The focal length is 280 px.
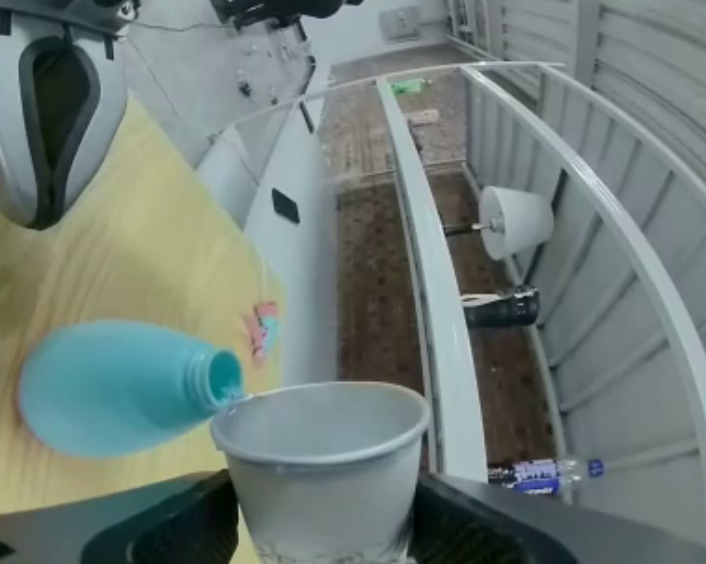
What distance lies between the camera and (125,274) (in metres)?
0.195

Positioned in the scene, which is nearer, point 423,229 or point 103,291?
point 103,291

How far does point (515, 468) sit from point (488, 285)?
946 mm

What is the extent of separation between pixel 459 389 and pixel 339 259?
119.4cm

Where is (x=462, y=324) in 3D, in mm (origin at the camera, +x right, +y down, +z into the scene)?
(164, 60, 406)

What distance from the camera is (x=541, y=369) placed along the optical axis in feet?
2.836

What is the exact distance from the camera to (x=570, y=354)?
0.735 metres

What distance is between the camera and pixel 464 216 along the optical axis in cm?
148.6

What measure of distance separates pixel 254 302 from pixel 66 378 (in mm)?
305

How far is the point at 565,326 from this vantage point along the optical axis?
77.4 cm

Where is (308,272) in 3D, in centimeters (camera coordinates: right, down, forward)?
(-15.3, -3.4, 96.6)

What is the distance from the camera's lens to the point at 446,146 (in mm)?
1973

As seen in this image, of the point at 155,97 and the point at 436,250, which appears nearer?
the point at 436,250

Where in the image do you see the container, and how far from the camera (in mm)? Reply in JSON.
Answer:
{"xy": [120, 386], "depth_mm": 86}

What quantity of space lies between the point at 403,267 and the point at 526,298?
85.2 centimetres

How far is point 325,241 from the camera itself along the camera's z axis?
125.3 cm

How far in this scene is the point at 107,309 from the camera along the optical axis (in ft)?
0.562

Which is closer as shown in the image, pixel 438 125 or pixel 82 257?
pixel 82 257

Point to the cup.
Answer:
(319, 497)
